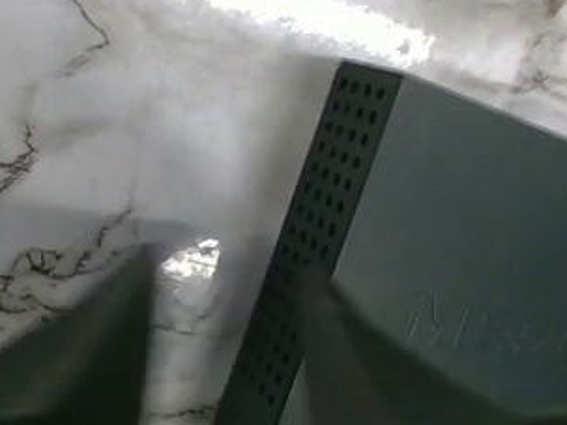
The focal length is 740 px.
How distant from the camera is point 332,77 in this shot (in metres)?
0.168

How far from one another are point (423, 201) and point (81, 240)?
0.242ft

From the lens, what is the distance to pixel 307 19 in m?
0.160

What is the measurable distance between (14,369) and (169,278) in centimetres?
7.3

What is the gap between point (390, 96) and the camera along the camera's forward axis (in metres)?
0.152

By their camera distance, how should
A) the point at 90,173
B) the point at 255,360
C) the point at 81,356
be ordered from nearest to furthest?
the point at 81,356 → the point at 90,173 → the point at 255,360

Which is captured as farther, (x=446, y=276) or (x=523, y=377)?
(x=523, y=377)

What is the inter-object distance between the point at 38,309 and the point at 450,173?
3.66 inches

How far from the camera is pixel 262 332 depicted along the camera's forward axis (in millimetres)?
170

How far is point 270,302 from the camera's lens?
0.170m

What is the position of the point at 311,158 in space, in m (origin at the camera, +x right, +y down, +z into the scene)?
(0.006, -0.012, 0.168)

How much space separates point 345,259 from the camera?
15.6cm

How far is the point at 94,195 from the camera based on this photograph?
15.1cm

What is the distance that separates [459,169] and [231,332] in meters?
0.065

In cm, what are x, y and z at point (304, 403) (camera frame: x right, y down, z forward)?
(0.4, 4.2, 16.2)

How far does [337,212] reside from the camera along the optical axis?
0.158 meters

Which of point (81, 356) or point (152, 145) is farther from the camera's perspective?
point (152, 145)

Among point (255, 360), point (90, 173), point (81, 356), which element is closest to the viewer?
point (81, 356)

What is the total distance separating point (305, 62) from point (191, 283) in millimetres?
56

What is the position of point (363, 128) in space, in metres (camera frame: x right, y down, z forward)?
(0.017, -0.018, 0.156)

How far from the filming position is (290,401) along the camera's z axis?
16.0cm

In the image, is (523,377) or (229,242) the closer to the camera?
(229,242)
